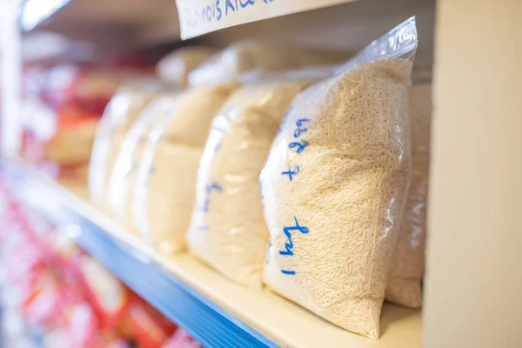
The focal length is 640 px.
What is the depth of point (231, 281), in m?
0.59
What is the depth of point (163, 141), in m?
0.68
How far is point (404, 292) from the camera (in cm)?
53.3
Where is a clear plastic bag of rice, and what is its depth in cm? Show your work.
Location: (341, 184)
Opposite edges: (317, 312), (375, 41)
Span in pixels = √((375 - 317)² + (312 - 41)²) = 277 px
Physical span ≈ 21.0 cm
Distance from the camera = focal length × physical span / span in pixels = 640 × 21.0 / 277 = 48.5 cm
